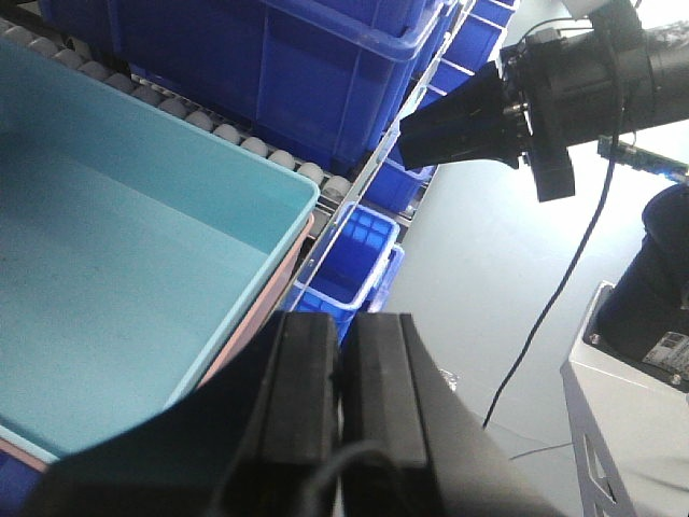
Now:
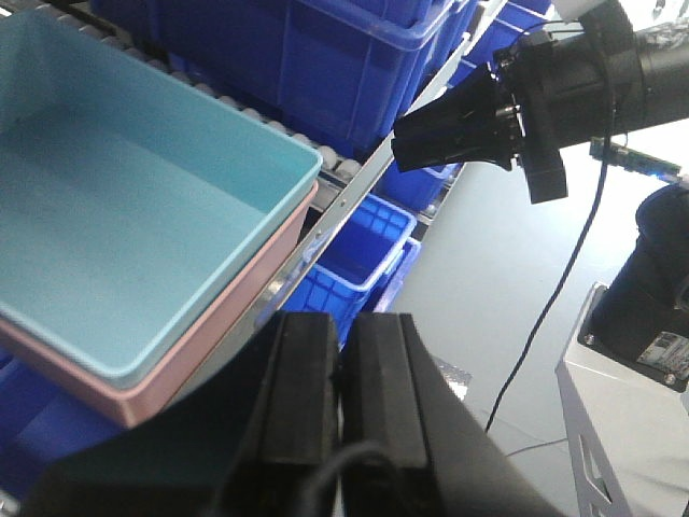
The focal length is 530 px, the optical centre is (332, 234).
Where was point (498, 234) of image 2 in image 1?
[481, 228]
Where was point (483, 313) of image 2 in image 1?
[470, 309]
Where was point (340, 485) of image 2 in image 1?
on the gripper
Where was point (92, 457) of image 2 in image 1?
on the gripper
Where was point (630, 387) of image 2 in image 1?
[637, 391]
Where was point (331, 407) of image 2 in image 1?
on the gripper
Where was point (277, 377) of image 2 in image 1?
on the gripper
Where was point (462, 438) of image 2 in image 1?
on the gripper
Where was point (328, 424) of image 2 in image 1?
on the gripper
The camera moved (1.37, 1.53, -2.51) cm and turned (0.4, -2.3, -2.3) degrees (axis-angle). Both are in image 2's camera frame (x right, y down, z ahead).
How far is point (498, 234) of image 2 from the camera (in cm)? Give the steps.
Same point in image 1: (481, 228)
Lens distortion: small
Corrected for the turn = (481, 228) rotated by (-0.4, 2.3, 2.3) degrees = (504, 238)
Disparity in x = 504 - 498 = 6 px, too small to triangulate
Depth: about 176.7 cm
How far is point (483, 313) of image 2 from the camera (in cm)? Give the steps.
Same point in image 1: (470, 309)
Lens distortion: small
Corrected for the turn = (470, 309) rotated by (-0.4, 2.3, 2.3) degrees = (490, 320)
Disparity in x = 490 - 483 = 7 px, too small to triangulate
Depth: about 154.3 cm
